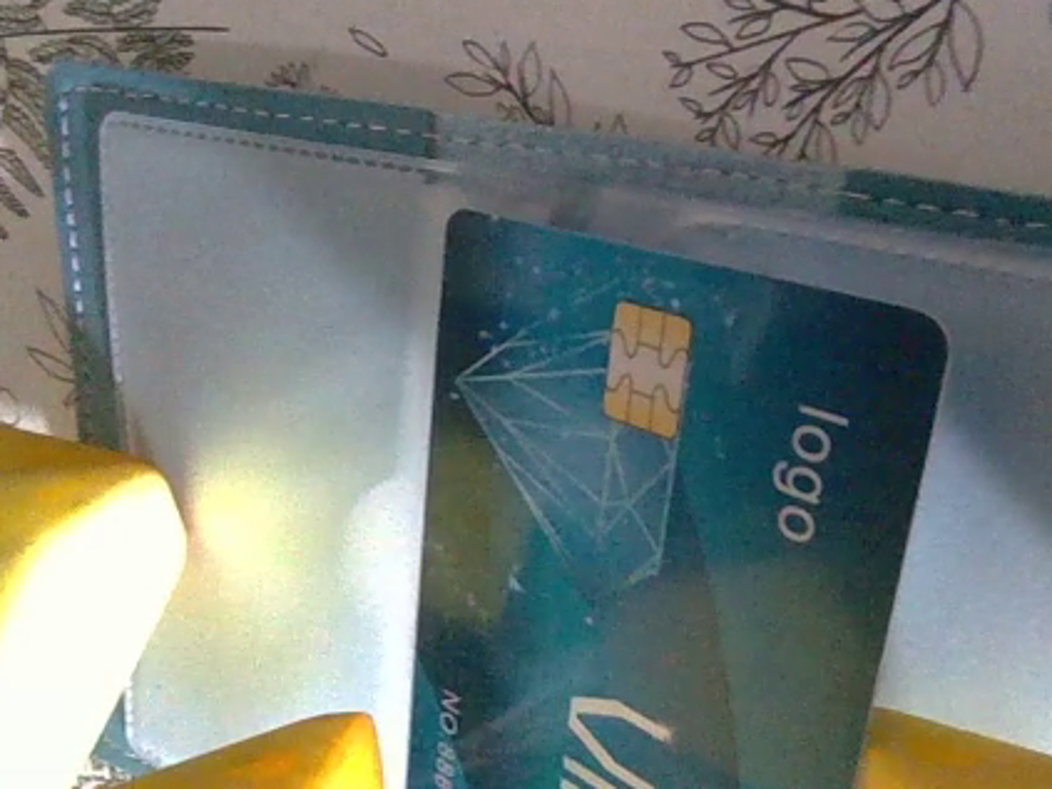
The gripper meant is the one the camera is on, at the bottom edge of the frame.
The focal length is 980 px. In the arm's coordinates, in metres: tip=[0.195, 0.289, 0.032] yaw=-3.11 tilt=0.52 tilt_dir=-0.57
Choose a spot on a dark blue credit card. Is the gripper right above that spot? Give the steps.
Dark blue credit card: pixel (660, 591)
Where the gripper would land: (615, 744)
Offset right in the image ≈ 0.006 m
Offset up in the image ≈ 0.017 m
Image right, in the arm's axes = (cos(yaw), sin(yaw)) = (cos(-3.11), sin(-3.11)) = (-1.000, -0.032)
Image up, in the arm's axes = (-sin(yaw), cos(yaw)) = (0.032, -1.000)
Move = offset right · image right + offset up · image up = 0.006 · (-1.000, -0.032) + 0.017 · (0.032, -1.000) = (-0.005, -0.017) m
Target = tip + move = (0.195, 0.289) + (-0.005, -0.017) = (0.190, 0.272) m
Length of the move = √((-0.005)² + (-0.017)²) = 0.018 m
Lined up (within 0.02 m)? 0.018 < 0.02, so yes
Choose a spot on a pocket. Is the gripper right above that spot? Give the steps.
Pocket: pixel (632, 180)
Where the gripper would land: (615, 744)
Offset right in the image ≈ -0.003 m
Offset up in the image ≈ 0.056 m
Image right, in the arm's axes = (cos(yaw), sin(yaw)) = (cos(-3.11), sin(-3.11)) = (-1.000, -0.032)
Image up, in the arm's axes = (-sin(yaw), cos(yaw)) = (0.032, -1.000)
Move = offset right · image right + offset up · image up = -0.003 · (-1.000, -0.032) + 0.056 · (0.032, -1.000) = (0.005, -0.056) m
Target = tip + move = (0.195, 0.289) + (0.005, -0.056) = (0.200, 0.233) m
Length of the move = √(0.005² + (-0.056)²) = 0.056 m
Lined up (within 0.02 m)? 0.056 ≥ 0.02, so no
